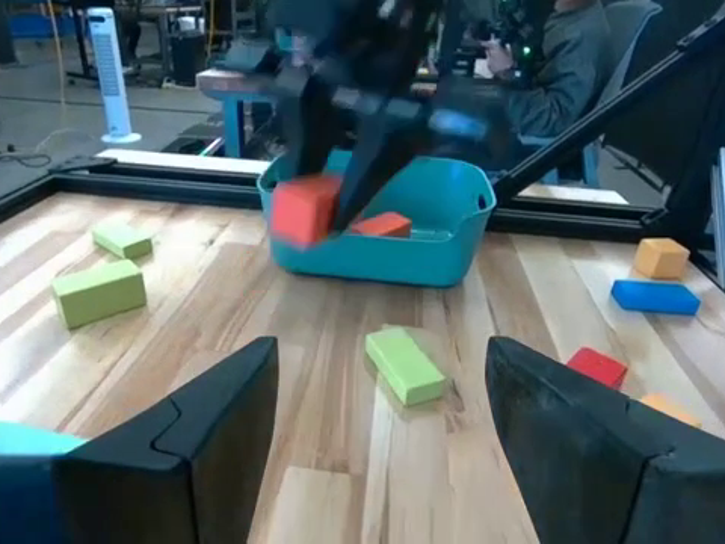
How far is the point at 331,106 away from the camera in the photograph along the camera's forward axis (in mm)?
308

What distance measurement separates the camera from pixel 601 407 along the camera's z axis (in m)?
0.074

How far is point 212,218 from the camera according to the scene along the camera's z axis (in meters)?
0.542

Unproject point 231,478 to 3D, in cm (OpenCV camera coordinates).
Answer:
(-2.0, 3.1, 7.3)

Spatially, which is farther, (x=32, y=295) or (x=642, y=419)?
(x=32, y=295)

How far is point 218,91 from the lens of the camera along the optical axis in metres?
1.498

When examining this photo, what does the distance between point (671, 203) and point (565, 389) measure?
1.792ft

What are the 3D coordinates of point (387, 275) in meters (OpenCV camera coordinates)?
(0.021, 0.003, 0.426)

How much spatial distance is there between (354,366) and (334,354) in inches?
0.73

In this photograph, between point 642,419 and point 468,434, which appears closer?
point 642,419

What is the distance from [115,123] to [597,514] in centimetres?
401.9

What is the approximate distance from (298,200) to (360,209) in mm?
39

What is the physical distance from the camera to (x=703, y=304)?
0.445 m

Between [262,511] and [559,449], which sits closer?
[559,449]

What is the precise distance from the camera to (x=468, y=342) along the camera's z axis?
0.373 m

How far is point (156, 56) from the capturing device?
4.921 metres

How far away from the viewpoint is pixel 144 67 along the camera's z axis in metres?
4.880

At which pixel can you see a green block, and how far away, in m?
(404,367), 0.322 m
